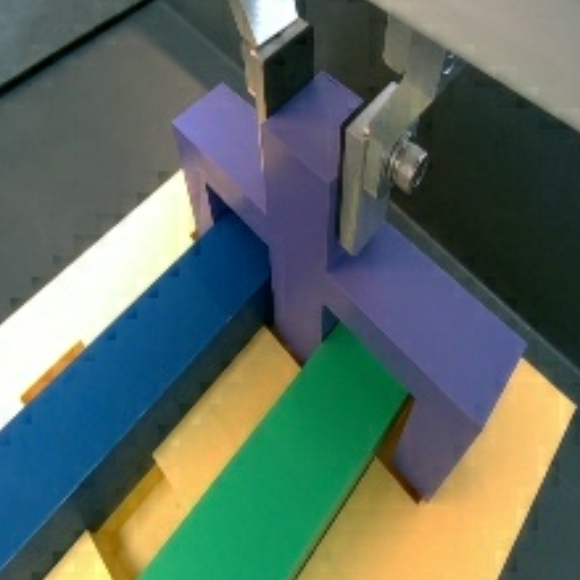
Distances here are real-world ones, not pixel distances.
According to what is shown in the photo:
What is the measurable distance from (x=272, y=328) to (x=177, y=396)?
61 millimetres

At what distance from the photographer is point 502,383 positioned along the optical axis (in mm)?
133

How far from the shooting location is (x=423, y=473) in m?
0.171

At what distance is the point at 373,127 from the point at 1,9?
1.363 feet

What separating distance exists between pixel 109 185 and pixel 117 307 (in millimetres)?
139

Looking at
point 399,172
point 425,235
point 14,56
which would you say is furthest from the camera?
point 14,56

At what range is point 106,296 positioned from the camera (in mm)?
221

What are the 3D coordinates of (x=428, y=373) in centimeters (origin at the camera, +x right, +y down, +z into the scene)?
(4.6, 2.1, 13.6)

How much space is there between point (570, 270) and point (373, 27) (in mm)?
169

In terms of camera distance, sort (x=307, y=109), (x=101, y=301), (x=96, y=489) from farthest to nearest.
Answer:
(x=101, y=301) → (x=96, y=489) → (x=307, y=109)

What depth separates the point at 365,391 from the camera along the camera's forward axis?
0.554 ft

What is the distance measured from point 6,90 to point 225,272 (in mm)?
322

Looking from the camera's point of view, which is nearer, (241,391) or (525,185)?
(241,391)

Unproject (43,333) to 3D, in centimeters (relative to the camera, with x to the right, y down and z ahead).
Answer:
(-12.6, 1.7, 21.3)

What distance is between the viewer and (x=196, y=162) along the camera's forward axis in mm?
193

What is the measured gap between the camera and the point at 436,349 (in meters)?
0.139

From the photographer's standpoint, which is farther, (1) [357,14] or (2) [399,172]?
(1) [357,14]

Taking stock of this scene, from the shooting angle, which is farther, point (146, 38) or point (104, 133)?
point (146, 38)

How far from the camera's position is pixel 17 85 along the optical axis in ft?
1.245

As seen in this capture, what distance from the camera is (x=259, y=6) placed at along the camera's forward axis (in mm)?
124

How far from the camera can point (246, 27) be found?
0.125 meters

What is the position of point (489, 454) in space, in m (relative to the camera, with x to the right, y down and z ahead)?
(0.090, 0.056, 0.184)

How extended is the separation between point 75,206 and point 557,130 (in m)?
0.328
